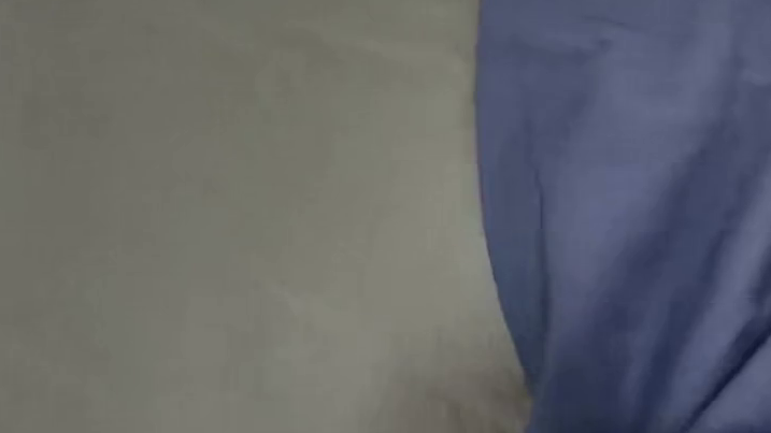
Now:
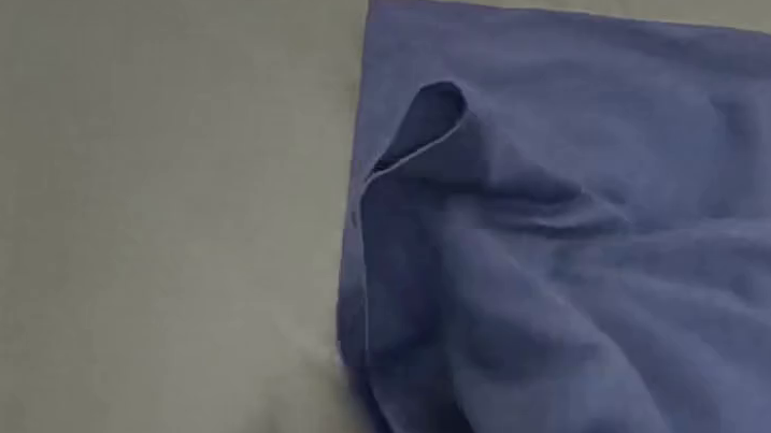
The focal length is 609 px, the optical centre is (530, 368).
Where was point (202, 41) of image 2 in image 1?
[213, 48]
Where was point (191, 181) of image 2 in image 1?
[204, 167]
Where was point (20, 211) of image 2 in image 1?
[47, 204]
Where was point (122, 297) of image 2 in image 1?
[139, 270]
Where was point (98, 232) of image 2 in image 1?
[118, 216]
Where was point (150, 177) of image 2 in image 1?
[166, 167]
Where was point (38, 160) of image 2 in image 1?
[63, 160]
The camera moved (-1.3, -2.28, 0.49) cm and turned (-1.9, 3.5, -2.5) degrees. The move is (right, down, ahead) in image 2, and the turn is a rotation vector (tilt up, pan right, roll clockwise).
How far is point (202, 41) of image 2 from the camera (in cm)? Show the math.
Match in image 1: (213, 48)
Lens distortion: too large to triangulate
Depth ≈ 22.6 cm
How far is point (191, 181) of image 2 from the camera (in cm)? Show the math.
Match in image 1: (204, 167)
Lens distortion: too large to triangulate
Depth ≈ 18.7 cm
